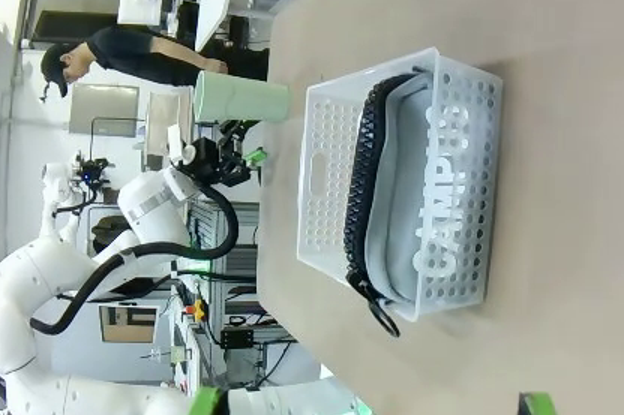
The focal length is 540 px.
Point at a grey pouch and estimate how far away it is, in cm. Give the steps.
Pixel: (384, 204)
Endpoints: (376, 316), (394, 77)
Apparent span = sqrt((394 - 376)^2 + (316 - 77)^2) = 240 px
Actual span: about 20.1 cm
Distance from the camera = focal length * actual span / apparent span = 540 * 20.1 / 240 = 45.2 cm
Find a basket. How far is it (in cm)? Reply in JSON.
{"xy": [453, 222], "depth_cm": 42.3}
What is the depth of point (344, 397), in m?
0.980
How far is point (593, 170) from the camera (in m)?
0.341
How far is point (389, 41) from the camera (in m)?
0.609
